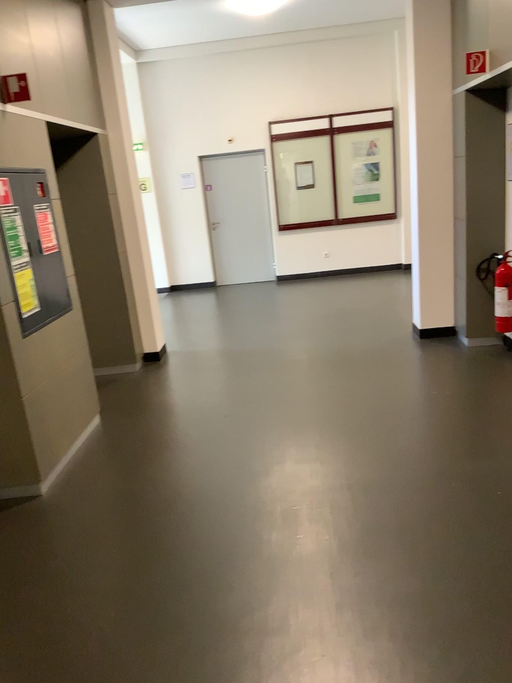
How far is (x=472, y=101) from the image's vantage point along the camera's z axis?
174 inches

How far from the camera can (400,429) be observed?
3.51m

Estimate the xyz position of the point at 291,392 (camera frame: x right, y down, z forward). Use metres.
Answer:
(0.27, 0.44, 4.32)

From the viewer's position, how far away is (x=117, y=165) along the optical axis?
486 centimetres

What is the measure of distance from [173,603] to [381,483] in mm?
1240

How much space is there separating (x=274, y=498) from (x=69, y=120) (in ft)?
10.1

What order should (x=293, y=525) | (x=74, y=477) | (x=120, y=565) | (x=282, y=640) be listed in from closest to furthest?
1. (x=282, y=640)
2. (x=120, y=565)
3. (x=293, y=525)
4. (x=74, y=477)

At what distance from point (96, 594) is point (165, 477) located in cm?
93

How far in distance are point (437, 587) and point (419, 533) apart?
336 millimetres

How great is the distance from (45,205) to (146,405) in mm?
1645

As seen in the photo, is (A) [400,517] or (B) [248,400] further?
(B) [248,400]

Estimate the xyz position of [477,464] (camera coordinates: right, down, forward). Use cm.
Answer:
(118, 69, 301)

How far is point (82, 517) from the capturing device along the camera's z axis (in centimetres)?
290

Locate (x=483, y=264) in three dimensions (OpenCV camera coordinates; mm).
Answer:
(1857, -569, 4621)

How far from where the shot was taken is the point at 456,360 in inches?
180

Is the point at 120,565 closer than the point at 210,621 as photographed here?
No

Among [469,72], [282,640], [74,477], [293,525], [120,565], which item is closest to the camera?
[282,640]

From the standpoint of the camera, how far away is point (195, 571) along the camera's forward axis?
240 cm

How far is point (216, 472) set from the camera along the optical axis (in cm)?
321

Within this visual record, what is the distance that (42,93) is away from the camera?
147 inches

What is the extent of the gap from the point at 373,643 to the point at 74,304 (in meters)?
2.91

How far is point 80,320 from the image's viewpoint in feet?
13.3

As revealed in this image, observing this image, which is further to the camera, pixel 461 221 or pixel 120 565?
pixel 461 221
